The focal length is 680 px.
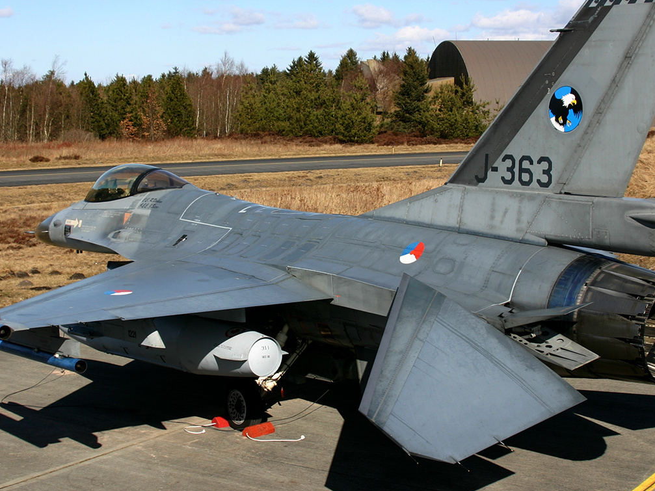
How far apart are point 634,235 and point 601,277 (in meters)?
0.57

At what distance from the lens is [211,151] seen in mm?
53595

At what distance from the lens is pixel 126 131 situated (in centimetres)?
7209

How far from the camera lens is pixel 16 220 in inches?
973

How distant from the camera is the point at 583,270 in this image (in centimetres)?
751

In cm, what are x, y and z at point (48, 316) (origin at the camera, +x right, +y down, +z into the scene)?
(-318, 80, 779)

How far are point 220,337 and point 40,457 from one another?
99.5 inches

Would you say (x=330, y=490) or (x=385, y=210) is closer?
(x=330, y=490)

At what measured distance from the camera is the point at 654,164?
2198cm

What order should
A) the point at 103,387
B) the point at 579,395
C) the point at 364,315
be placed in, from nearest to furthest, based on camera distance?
the point at 579,395 → the point at 364,315 → the point at 103,387

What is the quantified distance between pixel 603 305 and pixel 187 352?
504 centimetres

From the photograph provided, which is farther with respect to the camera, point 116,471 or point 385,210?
point 385,210

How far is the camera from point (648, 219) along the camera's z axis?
7.16m

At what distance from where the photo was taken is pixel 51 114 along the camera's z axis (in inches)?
2622

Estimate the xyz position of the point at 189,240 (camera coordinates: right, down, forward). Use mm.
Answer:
(-2329, -92, 11495)

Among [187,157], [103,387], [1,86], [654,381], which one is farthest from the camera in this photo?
[1,86]

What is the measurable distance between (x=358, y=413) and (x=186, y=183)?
5918 mm

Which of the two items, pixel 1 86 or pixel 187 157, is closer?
pixel 187 157

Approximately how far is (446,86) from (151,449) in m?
58.3

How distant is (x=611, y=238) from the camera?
7521mm

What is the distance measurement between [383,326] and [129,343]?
340 centimetres

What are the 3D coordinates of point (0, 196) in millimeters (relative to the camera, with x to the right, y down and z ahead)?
(-14482, -2175, 30163)

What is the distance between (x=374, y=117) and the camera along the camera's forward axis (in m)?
62.9
